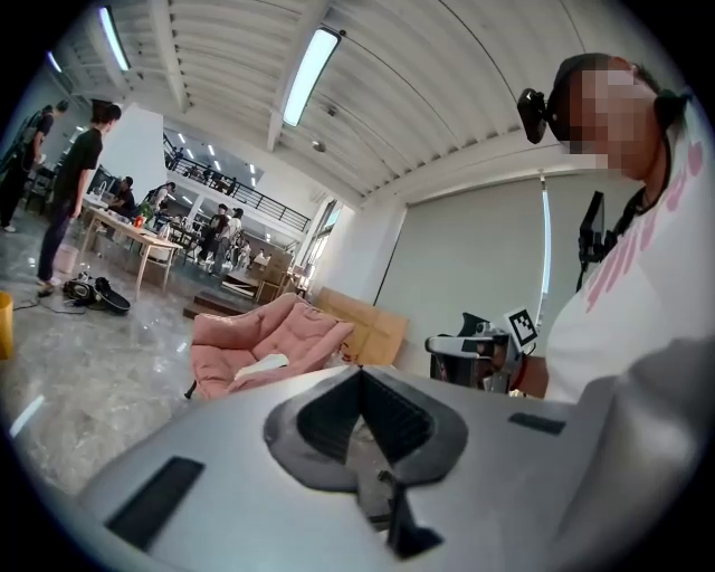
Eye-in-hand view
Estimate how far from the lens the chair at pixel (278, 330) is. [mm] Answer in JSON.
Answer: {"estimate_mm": 1026}
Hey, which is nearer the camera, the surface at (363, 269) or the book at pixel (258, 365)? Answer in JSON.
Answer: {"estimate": "book at pixel (258, 365)"}
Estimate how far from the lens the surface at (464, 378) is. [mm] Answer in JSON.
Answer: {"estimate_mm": 234}
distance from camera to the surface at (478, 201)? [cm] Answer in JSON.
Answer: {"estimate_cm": 134.9}
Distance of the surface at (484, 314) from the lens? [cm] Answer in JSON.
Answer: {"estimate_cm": 104.4}
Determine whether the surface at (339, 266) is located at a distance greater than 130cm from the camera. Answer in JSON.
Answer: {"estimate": true}
